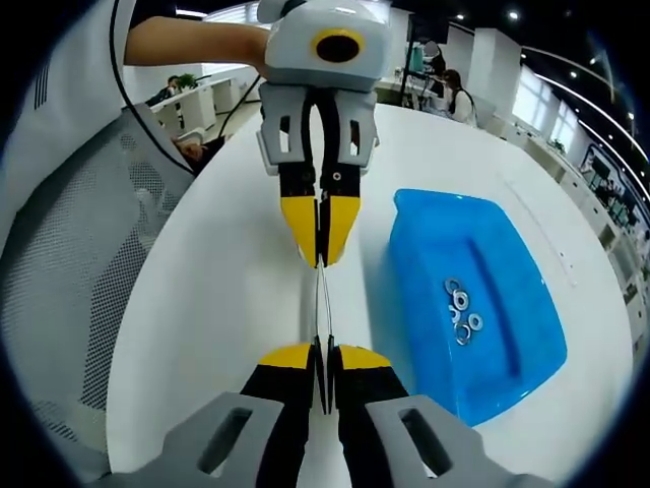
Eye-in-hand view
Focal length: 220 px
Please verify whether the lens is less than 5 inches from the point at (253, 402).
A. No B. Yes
B
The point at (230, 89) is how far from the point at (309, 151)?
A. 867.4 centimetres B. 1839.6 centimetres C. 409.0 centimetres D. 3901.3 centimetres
C
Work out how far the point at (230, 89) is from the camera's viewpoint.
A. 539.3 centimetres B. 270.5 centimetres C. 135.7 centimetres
B
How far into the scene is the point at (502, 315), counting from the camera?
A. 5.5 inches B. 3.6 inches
A
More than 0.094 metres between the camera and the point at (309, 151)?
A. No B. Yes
B
